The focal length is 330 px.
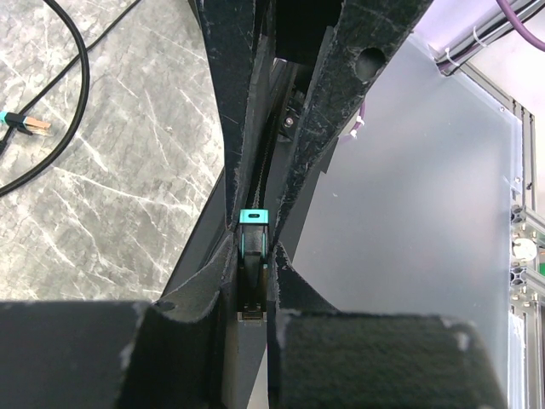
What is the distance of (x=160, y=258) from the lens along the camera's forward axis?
0.332 m

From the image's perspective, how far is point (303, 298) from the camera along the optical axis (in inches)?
3.24

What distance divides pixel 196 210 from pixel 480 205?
1.607ft

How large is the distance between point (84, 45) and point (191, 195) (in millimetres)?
196

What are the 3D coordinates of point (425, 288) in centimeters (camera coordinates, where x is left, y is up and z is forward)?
(-21.6, -11.5, 46.5)

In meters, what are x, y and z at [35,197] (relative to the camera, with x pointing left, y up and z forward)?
(0.216, 0.009, 0.301)

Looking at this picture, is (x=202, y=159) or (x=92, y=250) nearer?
(x=92, y=250)

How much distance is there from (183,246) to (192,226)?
0.078ft

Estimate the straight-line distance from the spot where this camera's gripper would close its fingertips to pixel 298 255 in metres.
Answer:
0.254

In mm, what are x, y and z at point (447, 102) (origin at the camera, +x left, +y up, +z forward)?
(-330, 195, 619)

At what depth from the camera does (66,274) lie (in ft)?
0.966

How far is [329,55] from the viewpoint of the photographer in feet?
0.286

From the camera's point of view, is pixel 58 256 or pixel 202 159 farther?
pixel 202 159

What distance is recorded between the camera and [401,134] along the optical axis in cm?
53.7

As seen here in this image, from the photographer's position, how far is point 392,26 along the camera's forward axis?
0.078 m

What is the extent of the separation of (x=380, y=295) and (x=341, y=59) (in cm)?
39.5

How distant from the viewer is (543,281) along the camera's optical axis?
550 millimetres

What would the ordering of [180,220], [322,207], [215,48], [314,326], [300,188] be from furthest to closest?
1. [322,207]
2. [180,220]
3. [300,188]
4. [215,48]
5. [314,326]

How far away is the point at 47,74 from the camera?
0.337 m

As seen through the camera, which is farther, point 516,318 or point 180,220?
point 516,318

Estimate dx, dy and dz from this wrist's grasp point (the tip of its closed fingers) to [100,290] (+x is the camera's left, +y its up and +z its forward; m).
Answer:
(0.150, -0.058, 0.152)

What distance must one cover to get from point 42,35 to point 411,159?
51.0cm

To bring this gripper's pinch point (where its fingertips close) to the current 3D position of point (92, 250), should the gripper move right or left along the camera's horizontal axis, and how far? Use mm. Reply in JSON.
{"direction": "left", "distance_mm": 161}

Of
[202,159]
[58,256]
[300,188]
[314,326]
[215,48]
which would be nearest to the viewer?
[314,326]

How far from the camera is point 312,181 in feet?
1.431

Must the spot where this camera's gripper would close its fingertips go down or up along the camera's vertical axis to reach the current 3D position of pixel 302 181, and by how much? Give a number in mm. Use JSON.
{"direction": "up", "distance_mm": 26}

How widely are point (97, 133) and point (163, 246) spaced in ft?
0.445
